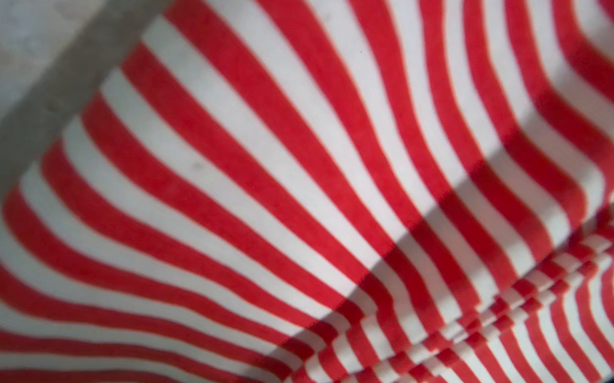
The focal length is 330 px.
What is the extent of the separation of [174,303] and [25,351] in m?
0.034

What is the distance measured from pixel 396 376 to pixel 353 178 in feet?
0.203

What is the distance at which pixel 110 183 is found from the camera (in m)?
0.059

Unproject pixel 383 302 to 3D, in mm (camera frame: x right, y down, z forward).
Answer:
(21, 29, 93)

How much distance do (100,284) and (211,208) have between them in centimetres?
2.9

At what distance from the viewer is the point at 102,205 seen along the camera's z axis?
0.196 feet

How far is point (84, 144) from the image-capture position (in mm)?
57

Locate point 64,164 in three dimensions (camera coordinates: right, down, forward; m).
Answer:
(-0.045, -0.005, 0.057)

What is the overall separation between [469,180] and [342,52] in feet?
0.145

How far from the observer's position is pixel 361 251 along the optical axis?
0.087 meters

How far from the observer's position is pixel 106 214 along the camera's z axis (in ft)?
0.199

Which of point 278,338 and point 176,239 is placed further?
point 278,338

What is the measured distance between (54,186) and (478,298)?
0.332 feet

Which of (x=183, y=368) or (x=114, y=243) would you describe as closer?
(x=114, y=243)

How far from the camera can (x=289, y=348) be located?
92 millimetres

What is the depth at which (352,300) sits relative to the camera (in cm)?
9.2

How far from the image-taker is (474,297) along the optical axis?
0.090 m

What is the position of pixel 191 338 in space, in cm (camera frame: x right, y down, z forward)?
(-3.0, 3.6, 8.1)

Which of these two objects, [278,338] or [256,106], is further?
[278,338]

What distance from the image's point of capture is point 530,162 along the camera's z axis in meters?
0.082

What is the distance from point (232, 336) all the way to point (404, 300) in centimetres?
4.8
